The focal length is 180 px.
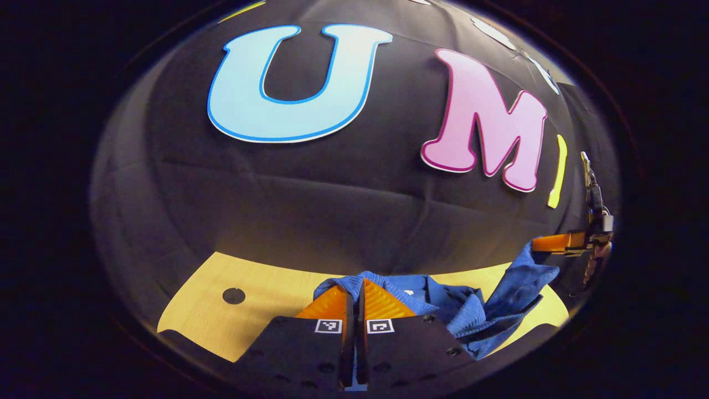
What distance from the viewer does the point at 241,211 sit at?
309 mm

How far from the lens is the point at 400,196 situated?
0.987ft

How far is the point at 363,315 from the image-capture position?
0.262 ft

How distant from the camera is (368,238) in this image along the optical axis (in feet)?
1.128

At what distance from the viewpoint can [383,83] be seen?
20.9 centimetres

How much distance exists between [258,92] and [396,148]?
9.84 inches

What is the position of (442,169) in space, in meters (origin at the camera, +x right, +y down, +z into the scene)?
(0.154, -0.068, 0.275)

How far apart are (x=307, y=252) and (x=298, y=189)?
6.63 inches

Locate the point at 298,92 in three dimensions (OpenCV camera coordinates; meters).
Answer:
(-0.085, -0.191, 0.209)

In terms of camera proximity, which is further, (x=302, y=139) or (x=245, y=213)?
(x=245, y=213)

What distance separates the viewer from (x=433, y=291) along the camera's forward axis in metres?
0.362

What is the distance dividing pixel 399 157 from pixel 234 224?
1.206 feet

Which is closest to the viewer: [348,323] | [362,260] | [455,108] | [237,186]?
[348,323]

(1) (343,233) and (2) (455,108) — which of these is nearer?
(2) (455,108)

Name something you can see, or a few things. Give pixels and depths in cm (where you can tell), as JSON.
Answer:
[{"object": "light wooden table", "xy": [255, 310], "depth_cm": 25.4}, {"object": "blue button-up garment", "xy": [465, 310]}]

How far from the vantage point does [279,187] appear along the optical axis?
0.287m

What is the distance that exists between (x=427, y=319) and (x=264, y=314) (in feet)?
1.115

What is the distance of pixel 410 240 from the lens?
351mm
